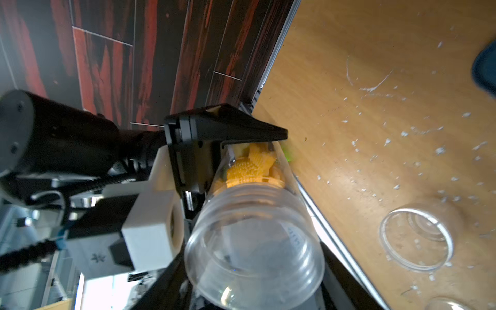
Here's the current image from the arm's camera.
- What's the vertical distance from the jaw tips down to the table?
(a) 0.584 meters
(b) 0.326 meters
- b
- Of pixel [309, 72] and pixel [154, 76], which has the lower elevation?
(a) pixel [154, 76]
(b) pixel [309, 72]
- b
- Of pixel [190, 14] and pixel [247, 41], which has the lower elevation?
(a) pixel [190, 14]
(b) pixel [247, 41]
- b
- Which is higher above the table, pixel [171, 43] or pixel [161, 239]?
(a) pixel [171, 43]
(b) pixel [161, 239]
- b
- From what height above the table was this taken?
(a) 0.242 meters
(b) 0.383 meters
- b
